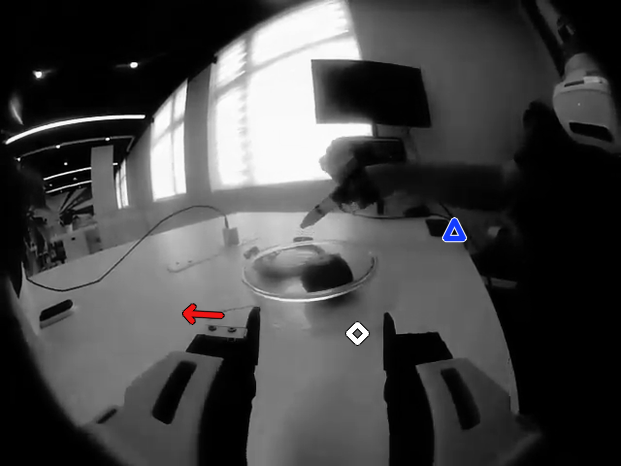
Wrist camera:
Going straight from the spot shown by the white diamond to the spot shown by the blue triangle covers 50.9 centimeters.
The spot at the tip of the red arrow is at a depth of 23.1 centimeters.
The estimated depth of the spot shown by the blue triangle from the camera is 52.7 centimeters.
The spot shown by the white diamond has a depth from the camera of 20.0 centimeters.
